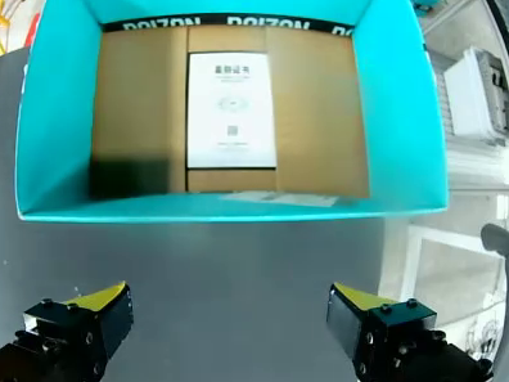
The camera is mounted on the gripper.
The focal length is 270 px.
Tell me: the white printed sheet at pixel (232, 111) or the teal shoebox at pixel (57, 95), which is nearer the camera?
teal shoebox

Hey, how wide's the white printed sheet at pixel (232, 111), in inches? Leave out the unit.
4.5

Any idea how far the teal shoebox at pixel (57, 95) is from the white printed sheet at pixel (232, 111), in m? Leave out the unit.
0.223

